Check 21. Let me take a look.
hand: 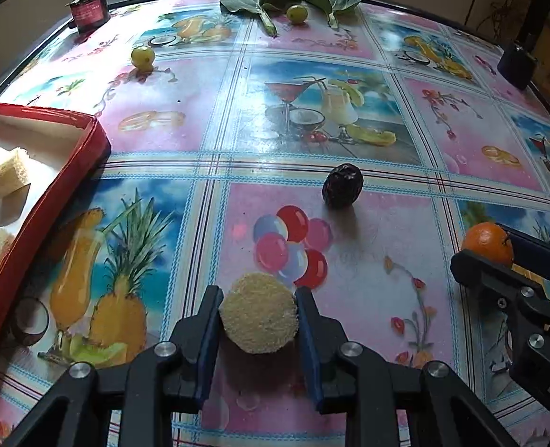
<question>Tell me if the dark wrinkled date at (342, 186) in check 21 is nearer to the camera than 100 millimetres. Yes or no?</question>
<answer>no</answer>
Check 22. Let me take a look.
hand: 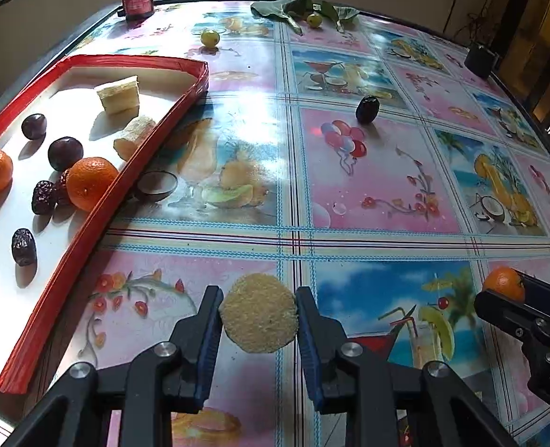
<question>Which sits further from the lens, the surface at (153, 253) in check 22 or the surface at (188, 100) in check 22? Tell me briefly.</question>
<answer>the surface at (188, 100) in check 22</answer>
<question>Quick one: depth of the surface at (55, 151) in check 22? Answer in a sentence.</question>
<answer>I'd estimate 164 millimetres.</answer>
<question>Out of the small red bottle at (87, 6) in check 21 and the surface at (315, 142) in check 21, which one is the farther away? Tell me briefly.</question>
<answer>Probably the small red bottle at (87, 6) in check 21.</answer>
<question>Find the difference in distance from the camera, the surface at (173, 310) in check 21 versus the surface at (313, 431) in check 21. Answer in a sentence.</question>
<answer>I'd say 23 millimetres.</answer>
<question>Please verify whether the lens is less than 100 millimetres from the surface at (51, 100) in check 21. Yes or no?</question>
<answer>no</answer>
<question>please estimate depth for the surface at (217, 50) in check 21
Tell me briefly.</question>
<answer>236 millimetres from the camera.</answer>
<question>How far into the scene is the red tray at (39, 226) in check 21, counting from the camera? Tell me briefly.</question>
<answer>About 118 millimetres.</answer>
